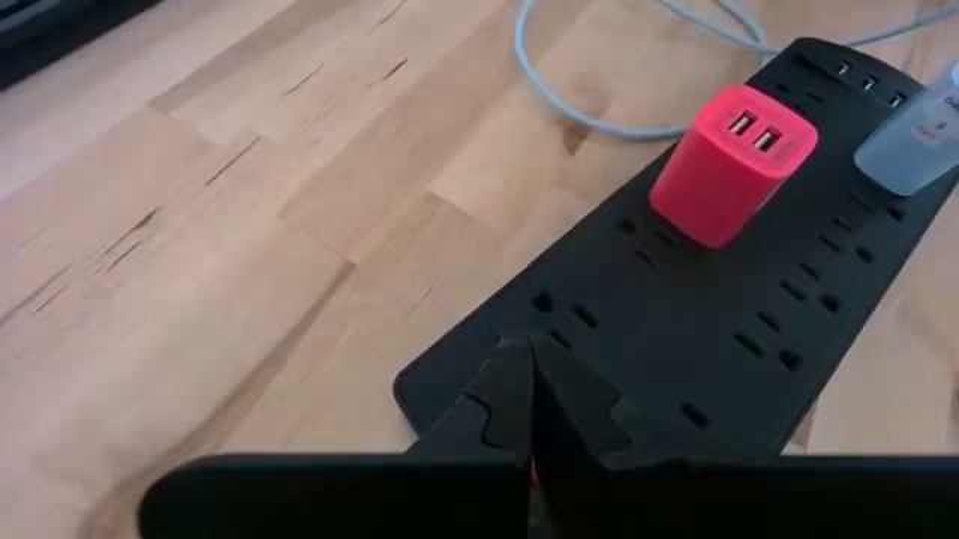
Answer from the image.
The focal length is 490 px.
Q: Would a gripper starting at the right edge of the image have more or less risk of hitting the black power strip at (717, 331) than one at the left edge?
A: more
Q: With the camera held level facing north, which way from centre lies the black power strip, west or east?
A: east
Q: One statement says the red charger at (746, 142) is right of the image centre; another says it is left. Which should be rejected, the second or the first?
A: the second
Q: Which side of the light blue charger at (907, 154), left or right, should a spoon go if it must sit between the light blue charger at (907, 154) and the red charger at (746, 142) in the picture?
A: left
